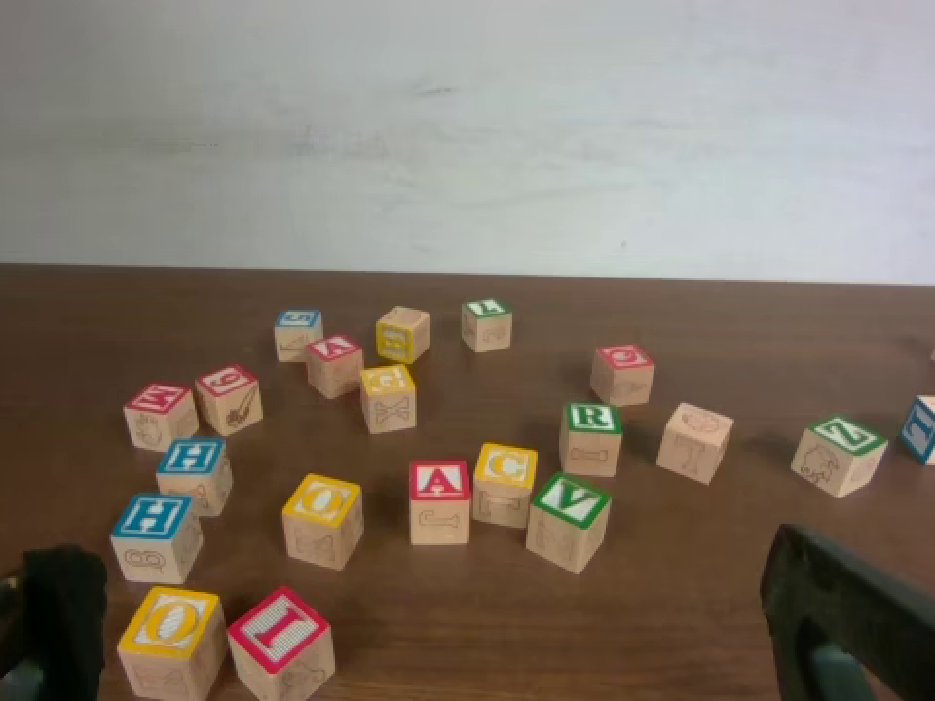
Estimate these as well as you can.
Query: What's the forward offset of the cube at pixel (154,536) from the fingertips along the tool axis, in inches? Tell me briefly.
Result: The cube at pixel (154,536): 5.8 inches.
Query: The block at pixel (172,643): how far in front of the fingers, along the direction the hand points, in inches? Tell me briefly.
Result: Close to 3.7 inches.
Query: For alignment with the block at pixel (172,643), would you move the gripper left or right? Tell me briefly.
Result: Left.
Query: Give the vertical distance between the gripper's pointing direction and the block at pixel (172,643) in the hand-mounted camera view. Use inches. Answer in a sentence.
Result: Moving 5.2 inches down aligns it.
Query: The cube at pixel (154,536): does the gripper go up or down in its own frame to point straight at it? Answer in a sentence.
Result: Shift down.
